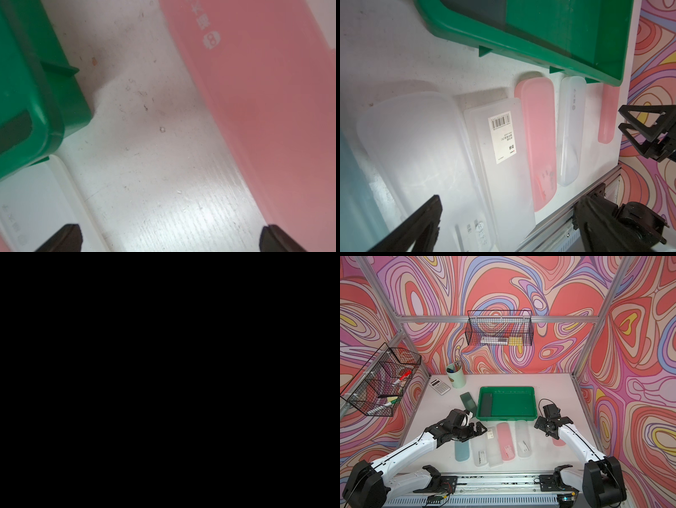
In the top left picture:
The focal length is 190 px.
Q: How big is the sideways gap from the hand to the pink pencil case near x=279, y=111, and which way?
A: Measured left/right from the fingertips, the pink pencil case near x=279, y=111 sits 2.9 inches to the right.
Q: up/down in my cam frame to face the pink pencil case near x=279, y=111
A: To point straight at the pink pencil case near x=279, y=111, the robot's hand shifts in its camera picture up.
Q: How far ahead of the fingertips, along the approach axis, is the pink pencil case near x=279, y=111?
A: Looking down the gripper's axis, the fingertips are behind the pink pencil case near x=279, y=111 by 2.7 inches.
